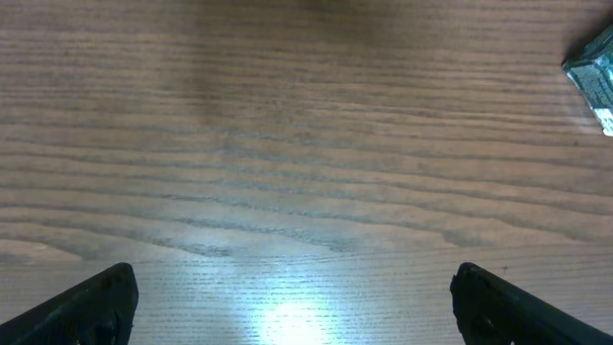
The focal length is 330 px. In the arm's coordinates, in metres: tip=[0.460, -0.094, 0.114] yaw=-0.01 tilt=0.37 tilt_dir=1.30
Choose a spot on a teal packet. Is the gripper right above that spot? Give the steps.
Teal packet: pixel (589, 69)
Where the gripper would land: (272, 200)
Offset right in the picture ≈ 0.201 m
Offset up in the picture ≈ 0.086 m
Picture right, in the arm's axes = (cos(yaw), sin(yaw)) = (cos(-0.01), sin(-0.01)) = (1.000, -0.010)
Picture up, in the arm's axes = (-sin(yaw), cos(yaw)) = (0.010, 1.000)
Move = offset right × picture right + offset up × picture up = 0.201 × (1.000, -0.010) + 0.086 × (0.010, 1.000) = (0.202, 0.084) m
Target = tip + move = (0.460, -0.094) + (0.202, 0.084) = (0.662, -0.010) m
Distance to move = √(0.202² + 0.084²) = 0.219 m
Lined up (within 0.02 m)? 0.219 ≥ 0.02, so no
